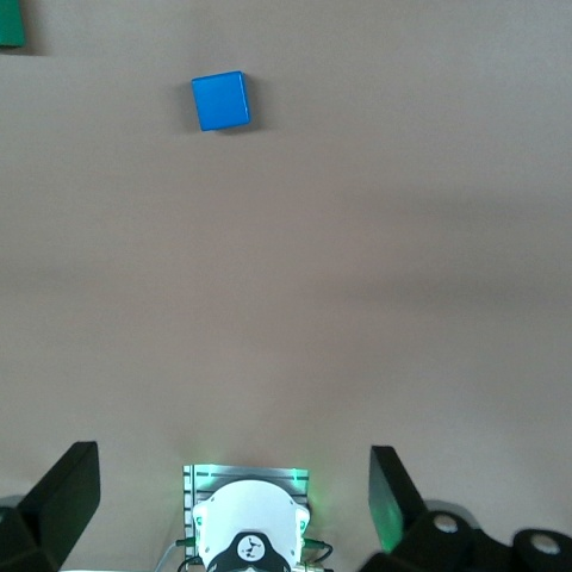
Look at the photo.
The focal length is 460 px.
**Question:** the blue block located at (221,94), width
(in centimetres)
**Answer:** 5.1 cm

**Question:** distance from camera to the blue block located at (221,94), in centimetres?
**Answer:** 45.3 cm

